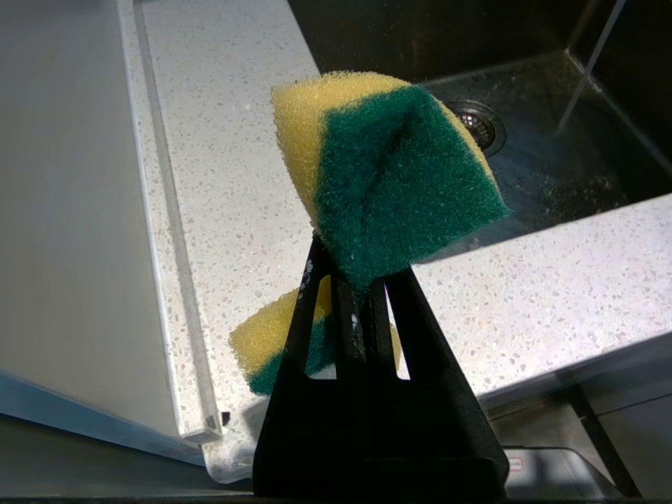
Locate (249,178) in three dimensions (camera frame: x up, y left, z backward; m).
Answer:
(0.056, 0.066, -0.341)

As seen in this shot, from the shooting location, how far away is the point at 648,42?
0.618 m

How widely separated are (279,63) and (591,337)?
13.41 inches

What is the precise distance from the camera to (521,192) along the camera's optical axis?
0.665 m

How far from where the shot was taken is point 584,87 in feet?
2.454

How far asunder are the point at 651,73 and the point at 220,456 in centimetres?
71.6

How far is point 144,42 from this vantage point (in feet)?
1.275

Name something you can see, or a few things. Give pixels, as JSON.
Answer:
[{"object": "yellow-and-green sponge", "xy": [386, 179]}]

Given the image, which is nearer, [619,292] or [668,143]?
[619,292]

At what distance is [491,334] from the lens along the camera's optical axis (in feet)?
1.052

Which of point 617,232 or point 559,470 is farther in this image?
point 559,470

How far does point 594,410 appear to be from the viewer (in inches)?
40.92

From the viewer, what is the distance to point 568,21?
2.387 ft

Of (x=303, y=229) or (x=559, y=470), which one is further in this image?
(x=559, y=470)

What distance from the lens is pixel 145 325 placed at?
0.785ft

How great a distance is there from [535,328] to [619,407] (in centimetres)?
84.3

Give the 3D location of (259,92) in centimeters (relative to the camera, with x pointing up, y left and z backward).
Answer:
(13.9, 6.7, -39.1)

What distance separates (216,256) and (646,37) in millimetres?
652
